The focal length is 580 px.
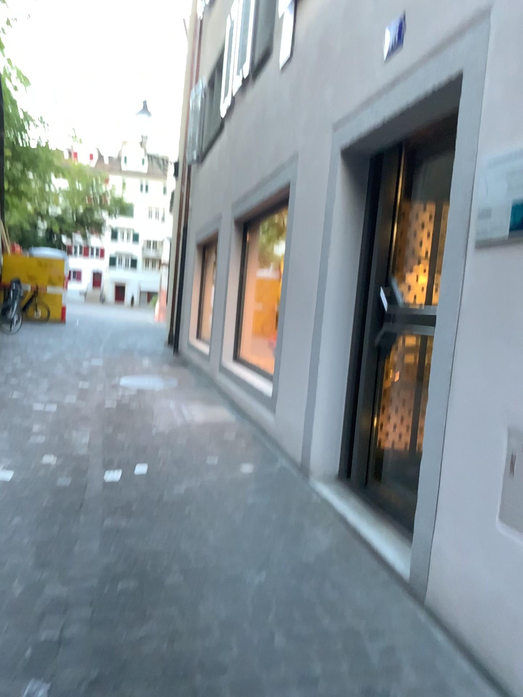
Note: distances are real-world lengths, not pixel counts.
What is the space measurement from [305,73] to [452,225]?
2695mm

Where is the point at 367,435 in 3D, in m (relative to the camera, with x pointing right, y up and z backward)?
(0.68, -0.60, -3.71)

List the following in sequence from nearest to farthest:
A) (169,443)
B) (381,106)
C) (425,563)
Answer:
(425,563) < (381,106) < (169,443)

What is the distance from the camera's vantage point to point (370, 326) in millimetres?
3512

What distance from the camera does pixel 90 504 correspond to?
319 centimetres

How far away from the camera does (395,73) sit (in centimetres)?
289

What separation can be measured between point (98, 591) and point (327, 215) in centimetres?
256

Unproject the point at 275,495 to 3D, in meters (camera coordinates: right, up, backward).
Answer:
(0.09, -0.92, -3.46)

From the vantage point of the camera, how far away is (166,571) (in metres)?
2.49

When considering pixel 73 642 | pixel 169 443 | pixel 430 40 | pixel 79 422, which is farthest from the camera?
pixel 79 422

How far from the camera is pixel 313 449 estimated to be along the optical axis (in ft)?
12.3

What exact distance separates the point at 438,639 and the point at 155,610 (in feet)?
3.43

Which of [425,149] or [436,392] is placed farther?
[425,149]

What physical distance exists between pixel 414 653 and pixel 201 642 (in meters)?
0.74

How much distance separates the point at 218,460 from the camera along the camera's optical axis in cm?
409

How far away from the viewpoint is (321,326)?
3791mm

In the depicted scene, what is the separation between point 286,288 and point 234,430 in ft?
4.50

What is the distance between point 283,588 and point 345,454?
1.32 meters

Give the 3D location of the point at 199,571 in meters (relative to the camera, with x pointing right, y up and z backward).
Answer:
(-0.26, -0.99, -2.50)

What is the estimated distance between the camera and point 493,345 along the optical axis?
1.98 meters

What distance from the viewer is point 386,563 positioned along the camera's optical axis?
2.61 metres

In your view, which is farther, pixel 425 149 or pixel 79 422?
pixel 79 422

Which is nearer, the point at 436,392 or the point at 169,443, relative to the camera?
the point at 436,392
